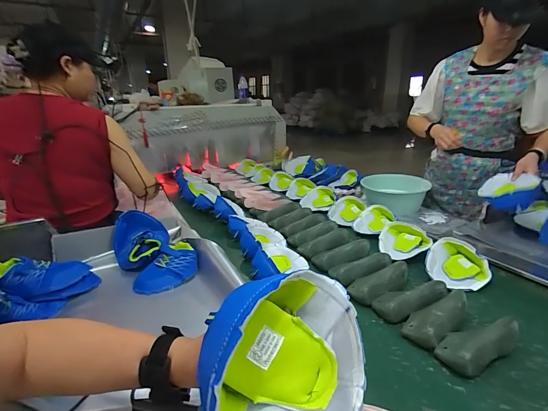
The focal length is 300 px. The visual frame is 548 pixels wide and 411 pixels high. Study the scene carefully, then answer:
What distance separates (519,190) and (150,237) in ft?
4.098

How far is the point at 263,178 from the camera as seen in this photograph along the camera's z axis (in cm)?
202.9

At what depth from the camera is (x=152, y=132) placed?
1966mm

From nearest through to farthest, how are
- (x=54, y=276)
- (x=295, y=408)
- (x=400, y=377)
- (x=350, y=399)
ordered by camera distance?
(x=295, y=408) → (x=350, y=399) → (x=400, y=377) → (x=54, y=276)

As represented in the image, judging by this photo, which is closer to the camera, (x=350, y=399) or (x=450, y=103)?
(x=350, y=399)

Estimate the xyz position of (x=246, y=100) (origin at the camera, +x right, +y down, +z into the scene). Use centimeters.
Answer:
(-21.2, -80.9, 232.0)

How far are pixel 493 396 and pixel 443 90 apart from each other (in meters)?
1.195

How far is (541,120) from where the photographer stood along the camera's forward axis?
1181 millimetres

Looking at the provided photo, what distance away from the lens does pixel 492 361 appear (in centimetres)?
64.0

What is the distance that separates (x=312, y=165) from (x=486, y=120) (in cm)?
106.8

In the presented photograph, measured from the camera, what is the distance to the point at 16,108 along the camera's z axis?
0.913 metres

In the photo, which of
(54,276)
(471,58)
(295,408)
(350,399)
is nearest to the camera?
(295,408)

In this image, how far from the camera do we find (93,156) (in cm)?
98.8

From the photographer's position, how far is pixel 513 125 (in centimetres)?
125.1

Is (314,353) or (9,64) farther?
(9,64)

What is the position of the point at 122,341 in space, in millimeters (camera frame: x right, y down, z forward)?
(-169, 152, 336)

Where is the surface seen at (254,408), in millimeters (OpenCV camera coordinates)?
(-18, 188, 278)

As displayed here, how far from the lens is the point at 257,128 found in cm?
239.1

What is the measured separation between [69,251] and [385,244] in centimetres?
106.3

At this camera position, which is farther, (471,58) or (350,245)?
(471,58)

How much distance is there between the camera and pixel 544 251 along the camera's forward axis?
1036 mm

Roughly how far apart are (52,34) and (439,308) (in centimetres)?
137.4

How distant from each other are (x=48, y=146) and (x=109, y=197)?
25.6 centimetres
